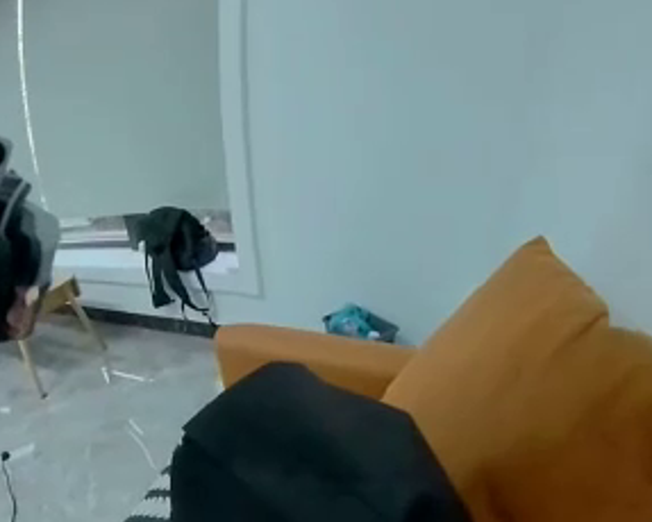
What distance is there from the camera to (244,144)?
1329 mm

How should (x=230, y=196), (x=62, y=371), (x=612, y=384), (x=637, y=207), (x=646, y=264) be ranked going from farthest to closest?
(x=62, y=371) > (x=230, y=196) > (x=637, y=207) > (x=646, y=264) > (x=612, y=384)

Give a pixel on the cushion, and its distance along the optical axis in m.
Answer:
(587, 414), 0.141 m

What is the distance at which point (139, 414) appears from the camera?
126.9cm

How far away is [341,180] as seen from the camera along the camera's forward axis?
122.8 centimetres

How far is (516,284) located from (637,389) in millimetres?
213

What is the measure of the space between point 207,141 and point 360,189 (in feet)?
2.358

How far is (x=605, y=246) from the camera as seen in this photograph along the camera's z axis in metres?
0.311

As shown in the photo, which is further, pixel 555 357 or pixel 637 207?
pixel 637 207

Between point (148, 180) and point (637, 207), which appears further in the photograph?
point (148, 180)

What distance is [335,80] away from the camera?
1138 mm

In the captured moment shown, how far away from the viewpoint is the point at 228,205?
155.2cm

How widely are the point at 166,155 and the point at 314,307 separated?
3.211 ft

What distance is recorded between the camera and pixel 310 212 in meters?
1.311

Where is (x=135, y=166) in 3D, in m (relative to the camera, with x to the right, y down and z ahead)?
(-0.931, -0.493, 1.678)

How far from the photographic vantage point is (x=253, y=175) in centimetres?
135.5

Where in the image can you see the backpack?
(303, 459)

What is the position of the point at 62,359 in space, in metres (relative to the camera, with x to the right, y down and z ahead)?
(-1.508, 0.455, 1.699)

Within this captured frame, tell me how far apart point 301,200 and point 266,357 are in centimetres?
75.0
